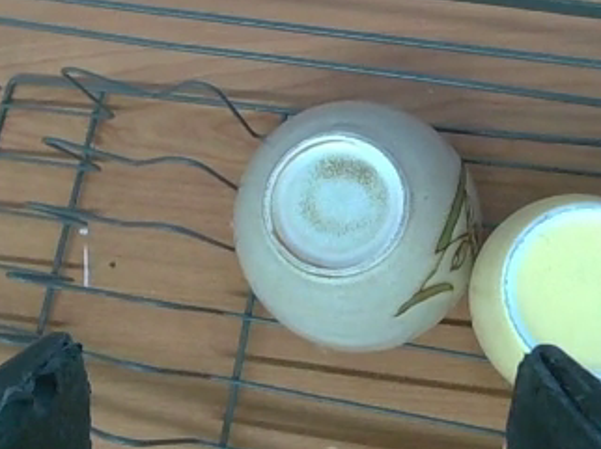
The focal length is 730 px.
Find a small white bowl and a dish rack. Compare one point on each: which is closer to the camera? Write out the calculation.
Small white bowl: at (357, 207), depth ≈ 29.0 cm
Dish rack: at (13, 56), depth ≈ 43.6 cm
Compare the depths: 29.0 < 43.6
Closer to the camera: small white bowl
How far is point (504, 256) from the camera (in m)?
0.242
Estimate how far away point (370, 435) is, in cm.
33.9
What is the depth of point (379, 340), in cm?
29.8
